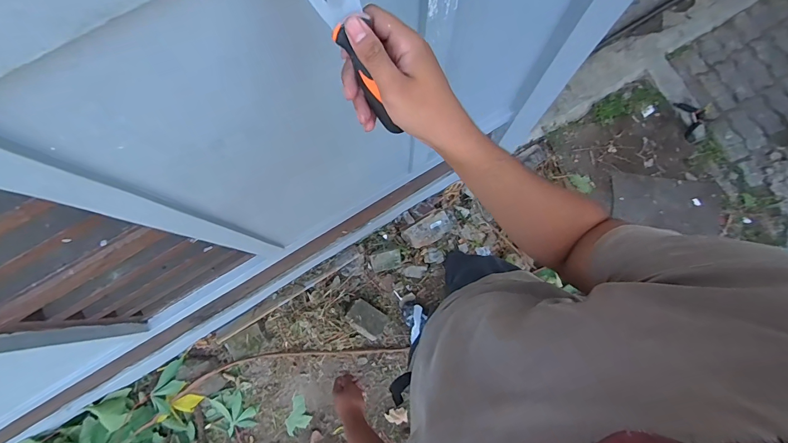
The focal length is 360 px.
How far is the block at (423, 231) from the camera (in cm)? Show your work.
Edge pixels: (406, 241), (448, 216)
True span ≈ 20.9 cm
Apparent span = √((448 - 406)² + (241 - 216)²) = 49 px
Depth = focal length · true span / apparent span = 360 · 20.9 / 49 = 153.6 cm
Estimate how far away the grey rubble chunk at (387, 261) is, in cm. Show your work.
Edge pixels: (371, 264), (401, 257)
True span ≈ 13.2 cm
Apparent span = √((401 - 371)² + (264 - 257)²) = 31 px
Depth = focal length · true span / apparent span = 360 · 13.2 / 31 = 153.3 cm
